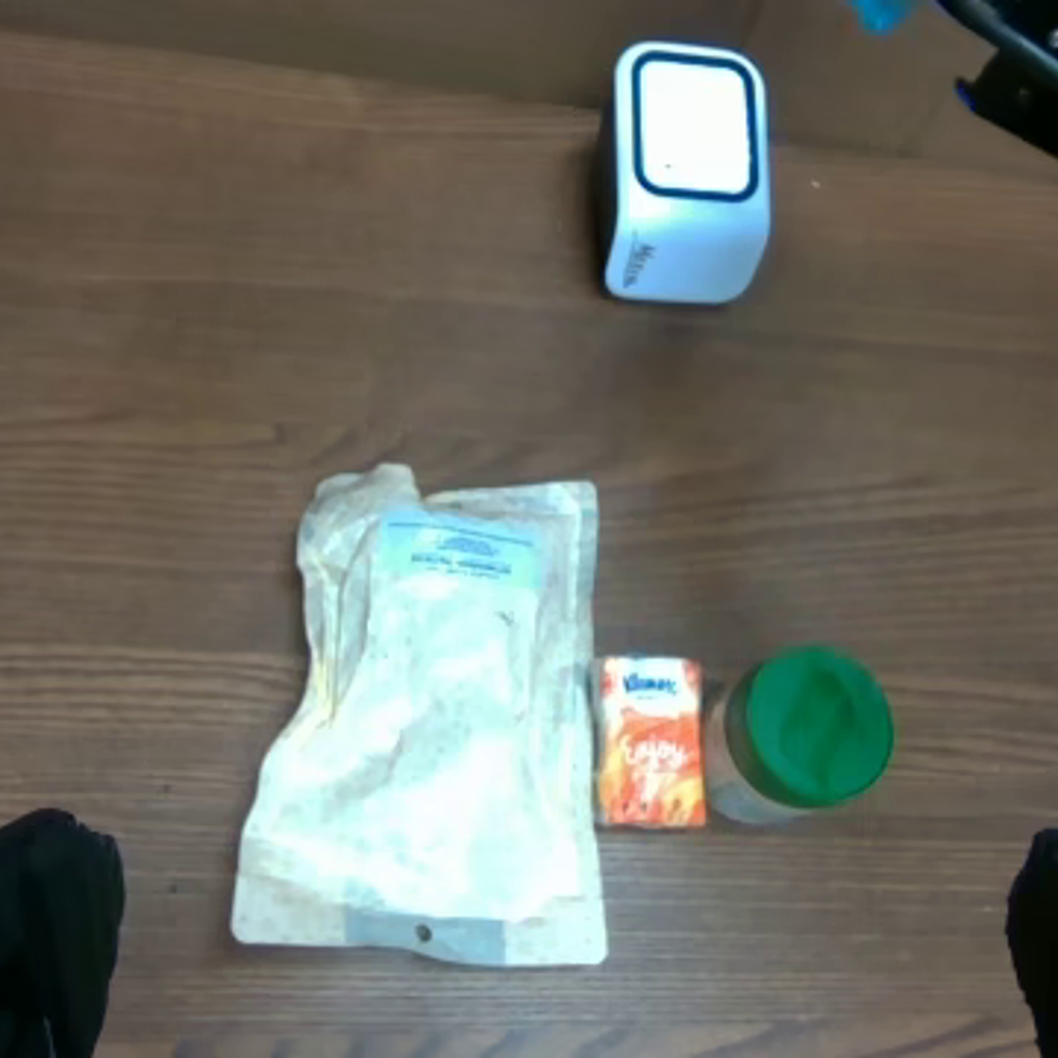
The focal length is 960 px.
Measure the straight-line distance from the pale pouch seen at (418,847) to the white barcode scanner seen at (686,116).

406 millimeters

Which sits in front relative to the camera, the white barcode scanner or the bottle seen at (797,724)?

The bottle

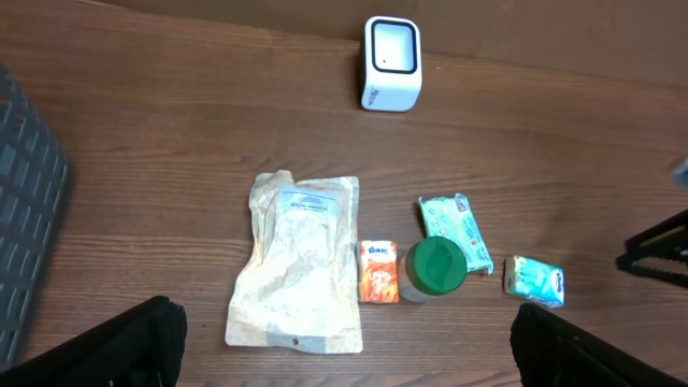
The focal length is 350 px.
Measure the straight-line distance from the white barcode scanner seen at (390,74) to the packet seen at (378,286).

307 millimeters

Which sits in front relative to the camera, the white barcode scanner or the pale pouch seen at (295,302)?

The pale pouch

